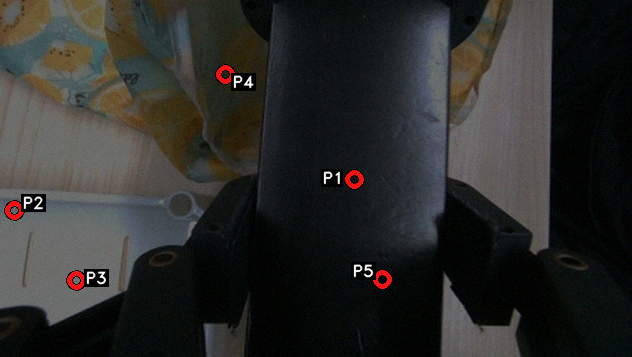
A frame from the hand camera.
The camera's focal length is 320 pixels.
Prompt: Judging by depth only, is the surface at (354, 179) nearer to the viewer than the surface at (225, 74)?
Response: yes

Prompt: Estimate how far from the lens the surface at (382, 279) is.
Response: 7.0 cm, roughly.

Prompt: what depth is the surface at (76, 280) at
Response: I'd estimate 20.6 cm.

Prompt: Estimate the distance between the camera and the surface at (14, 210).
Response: About 21.1 cm from the camera.

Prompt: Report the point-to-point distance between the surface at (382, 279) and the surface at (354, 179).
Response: Somewhere around 2.3 cm.

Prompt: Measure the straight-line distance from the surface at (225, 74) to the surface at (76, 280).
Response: approx 17.4 cm

